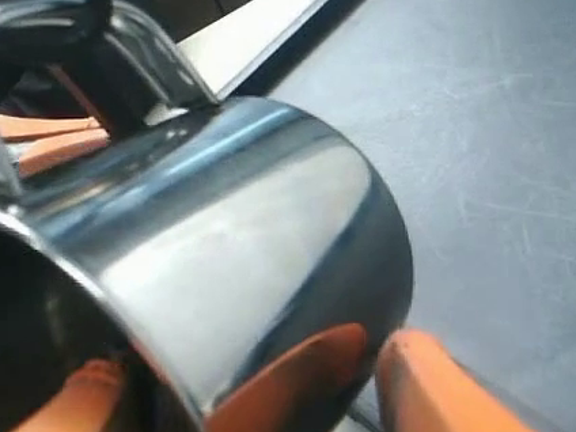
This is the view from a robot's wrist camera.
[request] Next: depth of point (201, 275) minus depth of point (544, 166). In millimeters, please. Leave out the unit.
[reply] -105
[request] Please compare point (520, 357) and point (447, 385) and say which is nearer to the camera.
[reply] point (447, 385)
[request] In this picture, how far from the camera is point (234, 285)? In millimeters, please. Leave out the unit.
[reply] 95
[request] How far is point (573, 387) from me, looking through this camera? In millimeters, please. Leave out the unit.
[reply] 157
